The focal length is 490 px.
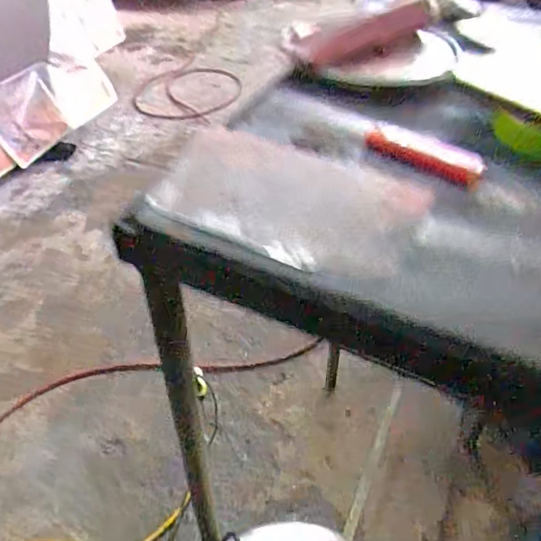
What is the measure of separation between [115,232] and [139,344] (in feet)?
3.76

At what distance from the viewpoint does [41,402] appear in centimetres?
127.1

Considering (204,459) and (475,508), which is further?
(204,459)

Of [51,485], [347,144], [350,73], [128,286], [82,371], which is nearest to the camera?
[347,144]

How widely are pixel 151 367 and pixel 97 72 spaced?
67.41 inches

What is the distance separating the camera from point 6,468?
1.15 m

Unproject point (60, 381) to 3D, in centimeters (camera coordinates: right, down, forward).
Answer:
(-57.0, 30.1, 132.1)

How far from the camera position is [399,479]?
3.559ft

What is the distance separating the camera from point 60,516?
1.07m

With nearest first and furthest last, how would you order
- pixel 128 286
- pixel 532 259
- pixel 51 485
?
pixel 532 259, pixel 51 485, pixel 128 286

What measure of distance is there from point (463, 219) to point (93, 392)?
3.974 feet

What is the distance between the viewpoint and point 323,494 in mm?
1078

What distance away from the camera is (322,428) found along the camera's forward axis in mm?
1181

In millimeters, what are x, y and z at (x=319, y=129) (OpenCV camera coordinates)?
(36, -104, 358)

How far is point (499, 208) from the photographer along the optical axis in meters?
0.30

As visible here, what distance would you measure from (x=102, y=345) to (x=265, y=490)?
0.64 m

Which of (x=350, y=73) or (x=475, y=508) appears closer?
(x=350, y=73)

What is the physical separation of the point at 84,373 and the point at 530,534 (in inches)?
44.07

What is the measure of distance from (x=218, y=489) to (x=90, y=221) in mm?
1225

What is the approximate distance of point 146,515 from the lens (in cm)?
107.3

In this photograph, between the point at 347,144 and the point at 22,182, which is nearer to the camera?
the point at 347,144

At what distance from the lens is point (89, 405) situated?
1.26 meters

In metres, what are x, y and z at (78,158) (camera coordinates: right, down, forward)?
(-0.840, -0.490, 2.131)
